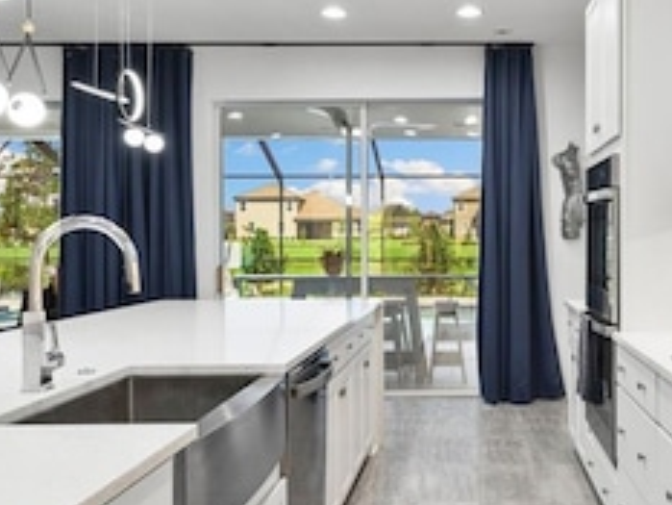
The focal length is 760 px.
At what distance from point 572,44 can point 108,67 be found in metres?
3.69

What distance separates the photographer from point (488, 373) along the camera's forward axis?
18.8 ft

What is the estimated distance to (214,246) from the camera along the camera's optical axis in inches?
251

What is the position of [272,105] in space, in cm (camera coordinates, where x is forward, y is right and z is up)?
(628, -45, 119)

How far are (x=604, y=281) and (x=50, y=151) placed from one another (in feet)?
16.7

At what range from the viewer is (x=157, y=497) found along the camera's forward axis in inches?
57.8

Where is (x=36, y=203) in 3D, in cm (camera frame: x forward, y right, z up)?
(683, -240, 42)

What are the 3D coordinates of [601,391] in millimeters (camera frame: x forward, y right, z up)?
(3194, 1180, -608)

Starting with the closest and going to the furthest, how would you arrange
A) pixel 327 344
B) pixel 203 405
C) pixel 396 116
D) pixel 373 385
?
1. pixel 203 405
2. pixel 327 344
3. pixel 373 385
4. pixel 396 116

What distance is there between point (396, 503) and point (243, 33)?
3730 mm

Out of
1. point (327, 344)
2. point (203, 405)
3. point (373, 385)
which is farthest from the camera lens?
point (373, 385)

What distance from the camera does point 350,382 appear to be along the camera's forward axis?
3631mm

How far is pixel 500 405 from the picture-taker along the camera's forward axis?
5661 mm

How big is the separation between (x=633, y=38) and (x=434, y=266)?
349 cm

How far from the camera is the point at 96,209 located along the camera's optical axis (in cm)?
633

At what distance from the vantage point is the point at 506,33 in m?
5.49

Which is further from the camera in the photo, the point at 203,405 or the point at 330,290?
the point at 330,290

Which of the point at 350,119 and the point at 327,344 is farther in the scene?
the point at 350,119

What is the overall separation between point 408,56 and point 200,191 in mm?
1992

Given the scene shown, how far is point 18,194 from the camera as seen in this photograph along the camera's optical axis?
6.87 meters

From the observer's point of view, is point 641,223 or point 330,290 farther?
point 330,290

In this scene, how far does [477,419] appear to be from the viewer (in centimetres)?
528

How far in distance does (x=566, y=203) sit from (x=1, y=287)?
475cm
